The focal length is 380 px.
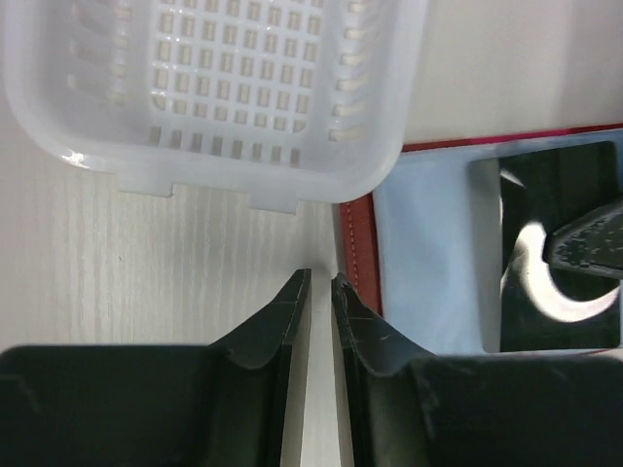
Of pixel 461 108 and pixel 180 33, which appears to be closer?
pixel 180 33

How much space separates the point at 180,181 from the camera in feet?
0.34

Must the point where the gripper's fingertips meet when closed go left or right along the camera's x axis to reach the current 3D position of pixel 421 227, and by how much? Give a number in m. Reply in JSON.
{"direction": "right", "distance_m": 0.042}

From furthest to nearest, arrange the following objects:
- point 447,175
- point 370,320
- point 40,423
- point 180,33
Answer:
point 447,175
point 180,33
point 370,320
point 40,423

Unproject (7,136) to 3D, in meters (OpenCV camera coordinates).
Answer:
(-0.109, -0.034, 0.132)

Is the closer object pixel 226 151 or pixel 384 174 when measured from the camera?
pixel 384 174

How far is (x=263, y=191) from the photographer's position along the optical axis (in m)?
0.11

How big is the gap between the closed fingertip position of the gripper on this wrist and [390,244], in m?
0.03

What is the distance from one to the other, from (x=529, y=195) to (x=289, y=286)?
0.11 meters

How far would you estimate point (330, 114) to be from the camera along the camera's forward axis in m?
0.15

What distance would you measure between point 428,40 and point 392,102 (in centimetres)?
5.1

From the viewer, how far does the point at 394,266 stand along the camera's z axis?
0.515ft

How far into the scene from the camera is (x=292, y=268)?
0.15m

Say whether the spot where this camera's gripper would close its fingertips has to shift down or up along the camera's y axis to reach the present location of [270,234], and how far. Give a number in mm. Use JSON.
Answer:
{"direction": "up", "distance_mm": 19}

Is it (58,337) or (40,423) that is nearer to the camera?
(40,423)

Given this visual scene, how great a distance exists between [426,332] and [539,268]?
2.18 inches

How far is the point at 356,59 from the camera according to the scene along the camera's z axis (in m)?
0.14

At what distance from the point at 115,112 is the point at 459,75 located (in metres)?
0.13

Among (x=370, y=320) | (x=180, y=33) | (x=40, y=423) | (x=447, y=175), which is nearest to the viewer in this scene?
(x=40, y=423)

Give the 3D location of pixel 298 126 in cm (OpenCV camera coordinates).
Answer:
(-0.7, -4.1, 14.6)

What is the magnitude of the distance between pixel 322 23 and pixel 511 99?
8.5 cm

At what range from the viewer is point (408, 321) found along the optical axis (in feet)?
0.53

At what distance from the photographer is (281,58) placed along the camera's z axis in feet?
0.46

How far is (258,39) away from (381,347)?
11.7 centimetres

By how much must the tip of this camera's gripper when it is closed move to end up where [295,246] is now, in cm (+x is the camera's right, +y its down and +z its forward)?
(-0.9, -1.4, 0.4)

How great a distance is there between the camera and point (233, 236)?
149 mm

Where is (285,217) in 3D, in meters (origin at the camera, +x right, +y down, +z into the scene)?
(-0.012, -0.007, 0.151)
